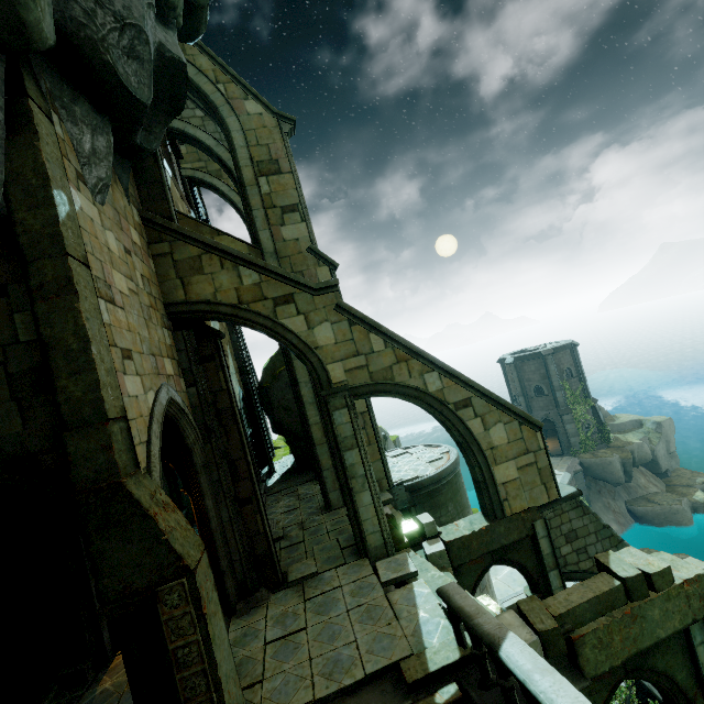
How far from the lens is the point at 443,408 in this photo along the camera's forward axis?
1025 cm

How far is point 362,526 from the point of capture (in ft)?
30.7

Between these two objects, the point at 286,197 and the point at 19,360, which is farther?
the point at 286,197

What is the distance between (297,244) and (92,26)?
28.4 feet

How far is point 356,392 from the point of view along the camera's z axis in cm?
980

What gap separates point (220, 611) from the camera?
218 inches

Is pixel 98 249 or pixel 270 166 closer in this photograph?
pixel 98 249

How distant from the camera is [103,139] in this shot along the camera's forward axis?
259 inches

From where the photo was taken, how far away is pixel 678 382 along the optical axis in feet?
248

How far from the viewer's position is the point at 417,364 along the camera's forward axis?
1016 cm

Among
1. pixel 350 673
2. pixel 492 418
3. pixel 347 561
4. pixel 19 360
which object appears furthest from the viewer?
pixel 492 418

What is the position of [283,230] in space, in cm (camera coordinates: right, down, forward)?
(-274, -485, 1404)

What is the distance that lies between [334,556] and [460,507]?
751cm

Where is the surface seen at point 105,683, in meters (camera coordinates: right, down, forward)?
(-5.27, 7.08, 7.51)

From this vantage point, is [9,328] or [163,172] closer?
[9,328]

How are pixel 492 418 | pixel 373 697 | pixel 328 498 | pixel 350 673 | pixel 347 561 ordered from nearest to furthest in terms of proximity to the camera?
pixel 373 697 < pixel 350 673 < pixel 347 561 < pixel 492 418 < pixel 328 498

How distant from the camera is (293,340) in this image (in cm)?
953

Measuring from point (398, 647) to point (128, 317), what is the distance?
7.70 metres

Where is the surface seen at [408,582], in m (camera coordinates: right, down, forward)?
(1.37, 5.55, 8.48)

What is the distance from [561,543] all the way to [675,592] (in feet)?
14.6

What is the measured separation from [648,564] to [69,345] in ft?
34.2

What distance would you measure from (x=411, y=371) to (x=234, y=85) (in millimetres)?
13626

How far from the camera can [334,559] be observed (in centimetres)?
972
